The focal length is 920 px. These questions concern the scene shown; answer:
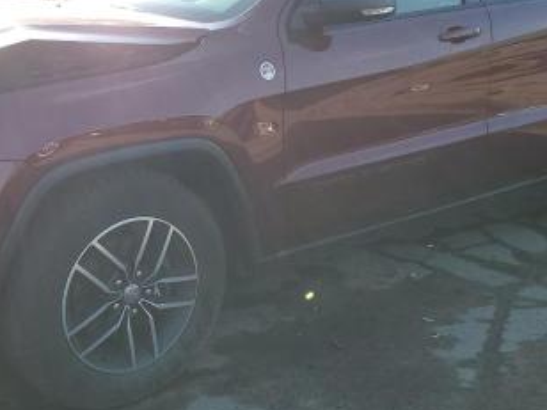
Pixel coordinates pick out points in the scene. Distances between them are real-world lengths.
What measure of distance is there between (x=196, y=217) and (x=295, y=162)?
1.57 ft

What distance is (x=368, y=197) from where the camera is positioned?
3.81 metres

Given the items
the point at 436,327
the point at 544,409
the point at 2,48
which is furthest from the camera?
the point at 436,327

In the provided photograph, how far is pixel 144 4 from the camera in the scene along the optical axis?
12.3ft

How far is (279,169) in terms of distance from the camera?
3.46 metres

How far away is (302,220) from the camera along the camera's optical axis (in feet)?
11.8

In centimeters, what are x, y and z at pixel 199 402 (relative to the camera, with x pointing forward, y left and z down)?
(335, 27, 71)

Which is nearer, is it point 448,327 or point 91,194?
point 91,194

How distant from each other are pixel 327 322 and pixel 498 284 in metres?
0.98

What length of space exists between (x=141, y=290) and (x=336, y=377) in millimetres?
860

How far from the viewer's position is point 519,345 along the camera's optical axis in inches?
153

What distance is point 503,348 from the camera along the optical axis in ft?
12.6

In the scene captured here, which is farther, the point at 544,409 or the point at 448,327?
the point at 448,327

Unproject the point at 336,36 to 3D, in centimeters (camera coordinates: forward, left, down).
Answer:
(360, -25, -66)

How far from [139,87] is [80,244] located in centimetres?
55

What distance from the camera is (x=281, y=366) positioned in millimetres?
3634

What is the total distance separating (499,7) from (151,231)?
6.92 ft

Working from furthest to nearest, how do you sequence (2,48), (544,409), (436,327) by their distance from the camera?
(436,327) > (544,409) > (2,48)

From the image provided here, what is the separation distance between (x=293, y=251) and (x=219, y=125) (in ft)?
2.25

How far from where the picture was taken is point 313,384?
350 centimetres

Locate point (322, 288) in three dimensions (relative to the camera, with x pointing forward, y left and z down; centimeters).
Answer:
(445, -23, 40)

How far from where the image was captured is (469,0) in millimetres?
4196

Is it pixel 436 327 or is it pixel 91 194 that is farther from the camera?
pixel 436 327
